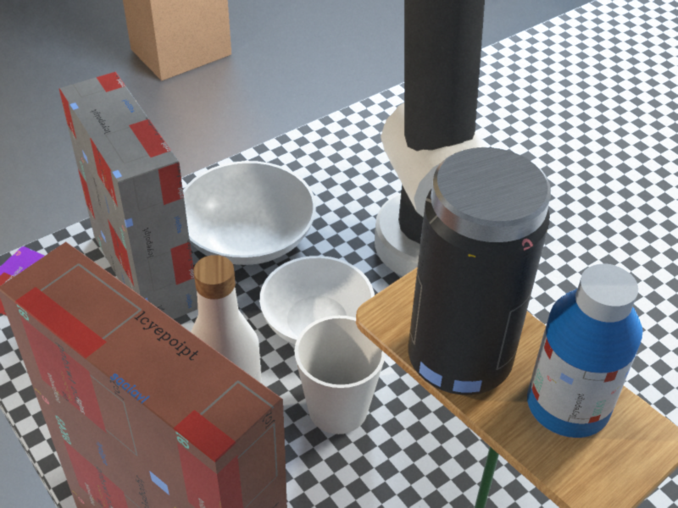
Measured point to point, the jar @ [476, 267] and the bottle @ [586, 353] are 8 cm apart.
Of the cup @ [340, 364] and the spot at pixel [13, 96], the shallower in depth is the cup @ [340, 364].
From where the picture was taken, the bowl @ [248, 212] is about 108 cm away.
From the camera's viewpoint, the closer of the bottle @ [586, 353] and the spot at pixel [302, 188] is the bottle @ [586, 353].
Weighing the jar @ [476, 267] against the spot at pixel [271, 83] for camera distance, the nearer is the jar @ [476, 267].
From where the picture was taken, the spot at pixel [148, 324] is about 59 cm away.
